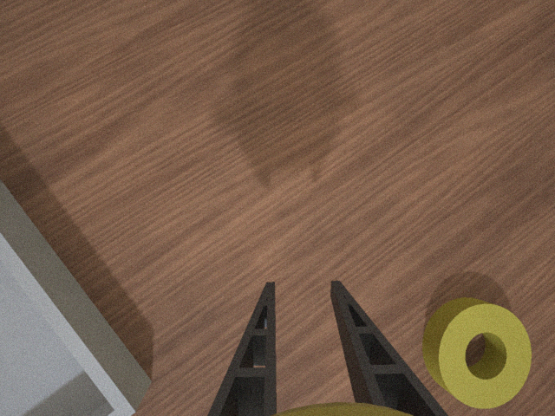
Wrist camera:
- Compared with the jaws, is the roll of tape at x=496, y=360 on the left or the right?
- right
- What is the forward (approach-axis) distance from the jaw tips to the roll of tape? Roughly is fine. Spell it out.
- four centimetres
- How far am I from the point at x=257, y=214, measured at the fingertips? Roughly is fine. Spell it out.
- eight centimetres
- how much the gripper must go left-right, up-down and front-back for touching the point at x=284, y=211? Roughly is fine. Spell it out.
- left one centimetre, up one centimetre, forward seven centimetres
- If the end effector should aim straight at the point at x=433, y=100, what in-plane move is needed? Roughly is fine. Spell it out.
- right eleven centimetres, up eight centimetres
